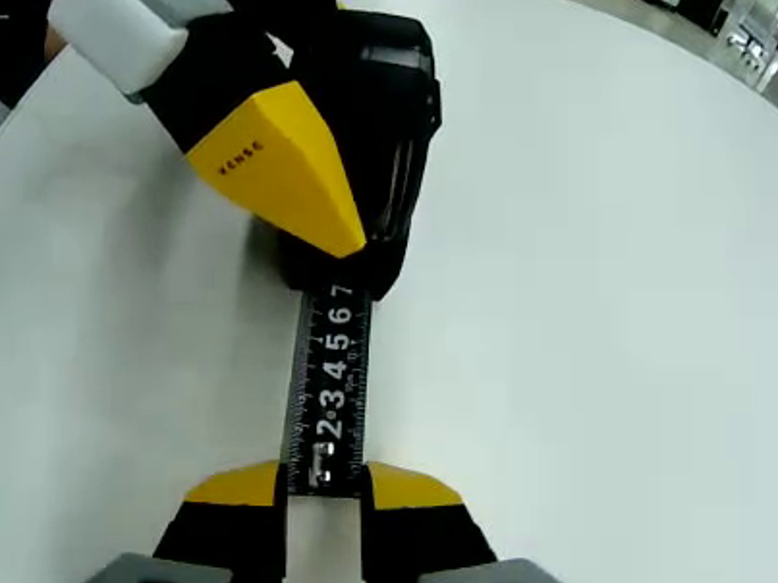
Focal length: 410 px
Looking at the tape measure at (325, 431), how wide is it in inches? No need to be exact. Write numbers in words.
one inch
